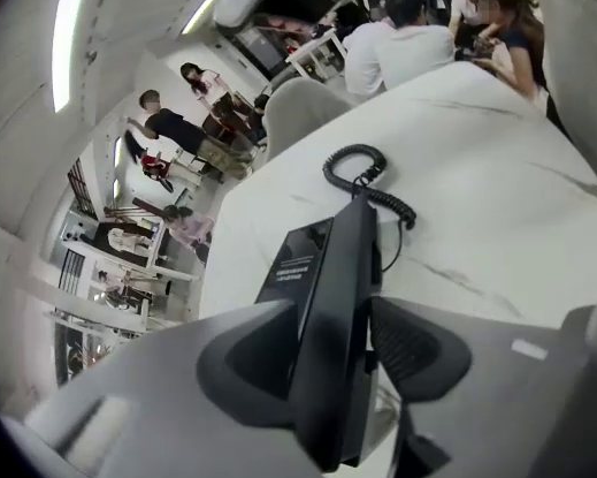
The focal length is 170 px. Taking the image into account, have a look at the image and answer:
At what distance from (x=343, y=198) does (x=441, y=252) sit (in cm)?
13.9

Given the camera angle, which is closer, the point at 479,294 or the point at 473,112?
the point at 479,294

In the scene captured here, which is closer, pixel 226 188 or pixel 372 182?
pixel 372 182

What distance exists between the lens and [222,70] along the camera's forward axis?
2.697m

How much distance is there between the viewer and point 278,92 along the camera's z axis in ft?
1.866

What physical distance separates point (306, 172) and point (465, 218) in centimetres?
25.4

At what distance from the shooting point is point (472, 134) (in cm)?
11.9

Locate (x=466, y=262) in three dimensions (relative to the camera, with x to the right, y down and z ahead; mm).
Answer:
(141, 25, 108)

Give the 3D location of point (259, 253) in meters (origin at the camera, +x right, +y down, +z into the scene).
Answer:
(-0.070, 0.027, 0.313)

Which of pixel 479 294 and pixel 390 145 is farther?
pixel 390 145

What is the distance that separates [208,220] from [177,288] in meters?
1.680

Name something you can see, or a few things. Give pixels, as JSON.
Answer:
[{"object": "black handset", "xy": [343, 302]}]

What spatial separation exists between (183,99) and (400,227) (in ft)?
13.415

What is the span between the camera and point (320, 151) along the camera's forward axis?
0.958 feet

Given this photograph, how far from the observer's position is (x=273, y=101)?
1.964ft

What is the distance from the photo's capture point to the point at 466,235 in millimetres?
112

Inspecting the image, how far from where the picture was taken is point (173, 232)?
1658 mm

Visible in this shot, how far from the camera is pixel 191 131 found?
77.93 inches
